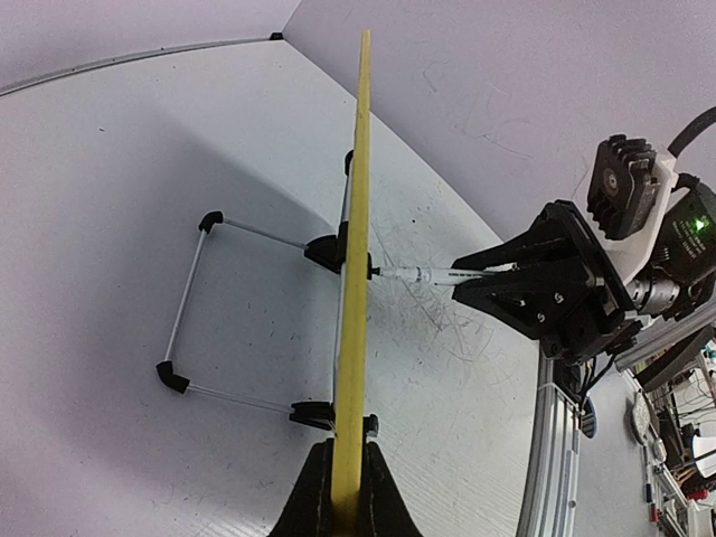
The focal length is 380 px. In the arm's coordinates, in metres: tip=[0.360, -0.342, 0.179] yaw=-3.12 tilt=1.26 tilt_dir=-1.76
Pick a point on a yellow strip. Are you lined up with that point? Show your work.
Yellow strip: pixel (351, 368)
Going straight down, the gripper lands at: (202, 496)
Offset right in the picture ≈ -0.014 m, after correcting for the viewing angle (in raw pixels, the point is right of the landing spot)
Offset up in the picture ≈ 0.014 m
Picture right, in the arm's axes = (cos(yaw), sin(yaw)) = (cos(-3.12), sin(-3.12)) = (-1.000, -0.022)
Picture up, in the arm's axes = (-sin(yaw), cos(yaw)) = (0.022, -1.000)
Move = offset right · picture right + offset up · picture up = -0.014 · (-1.000, -0.022) + 0.014 · (0.022, -1.000) = (0.014, -0.014) m
New position = tip + move = (0.360, -0.342) + (0.014, -0.014) = (0.374, -0.356) m
Distance to move = √(0.014² + (-0.014)²) = 0.01980 m
Lined up (within 0.02 m)? 0.01980 < 0.02, so yes
